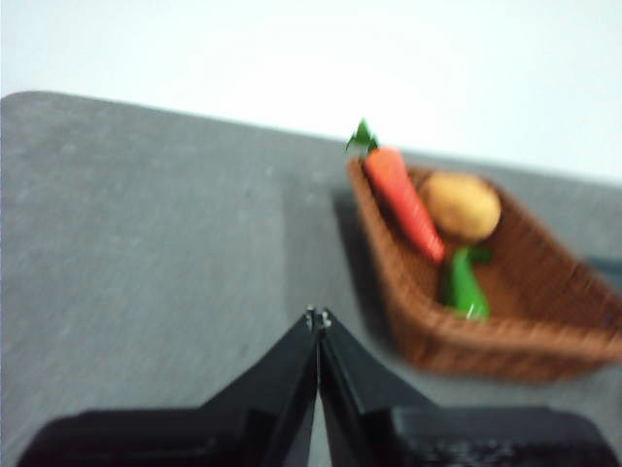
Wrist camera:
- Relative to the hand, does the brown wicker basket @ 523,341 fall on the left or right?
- right
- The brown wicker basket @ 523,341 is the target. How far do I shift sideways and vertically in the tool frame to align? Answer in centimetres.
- right: 12.4cm, down: 8.4cm
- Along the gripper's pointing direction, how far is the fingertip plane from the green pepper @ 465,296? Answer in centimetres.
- 19.2cm
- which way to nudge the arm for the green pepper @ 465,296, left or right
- right
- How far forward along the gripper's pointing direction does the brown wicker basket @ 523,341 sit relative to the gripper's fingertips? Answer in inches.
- 4.5in
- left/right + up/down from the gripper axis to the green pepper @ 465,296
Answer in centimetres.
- right: 11.5cm, down: 9.5cm
